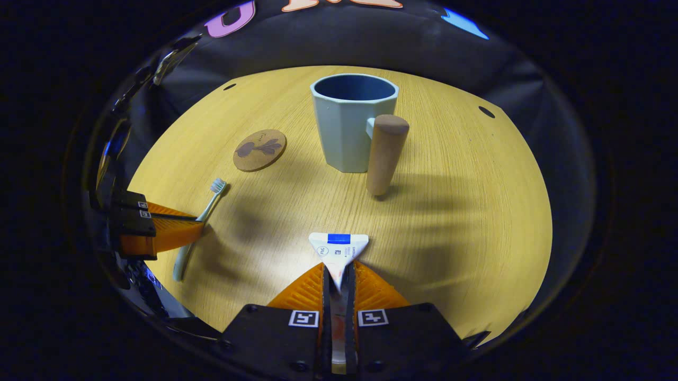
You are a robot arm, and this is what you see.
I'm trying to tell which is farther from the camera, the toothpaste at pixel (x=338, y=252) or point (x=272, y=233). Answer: point (x=272, y=233)
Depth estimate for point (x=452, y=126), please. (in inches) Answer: 8.6
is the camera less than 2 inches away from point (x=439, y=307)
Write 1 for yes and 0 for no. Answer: 0
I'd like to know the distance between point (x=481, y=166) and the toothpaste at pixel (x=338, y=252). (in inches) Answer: 9.3
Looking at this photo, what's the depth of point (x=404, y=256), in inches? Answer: 5.5
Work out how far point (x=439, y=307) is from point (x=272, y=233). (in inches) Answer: 7.6
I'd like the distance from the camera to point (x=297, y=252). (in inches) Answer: 5.9
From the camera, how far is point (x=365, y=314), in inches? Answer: 2.5
